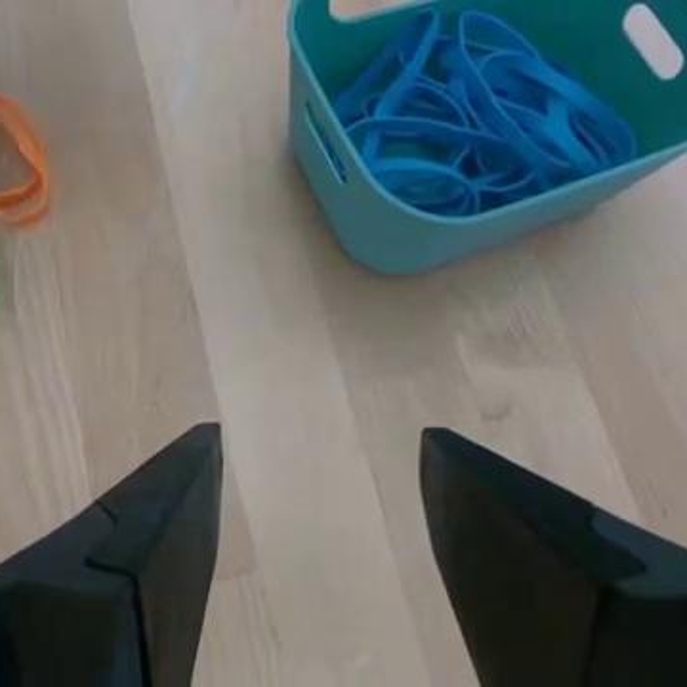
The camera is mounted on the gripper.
Compared with the jaws, is the teal basket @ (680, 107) on the left or the right?
[A] left
[B] right
[B] right

Along the approach axis, how far is the teal basket ahead of the jaws?
[A] 35 millimetres
[B] 157 millimetres
[C] 74 millimetres
[D] 333 millimetres
[B] 157 millimetres

